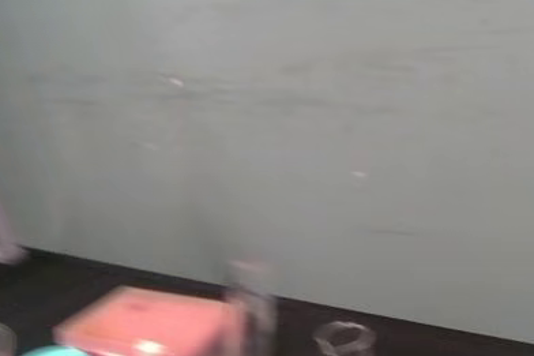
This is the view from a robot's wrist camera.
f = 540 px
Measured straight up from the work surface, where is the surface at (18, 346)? 0.000 m
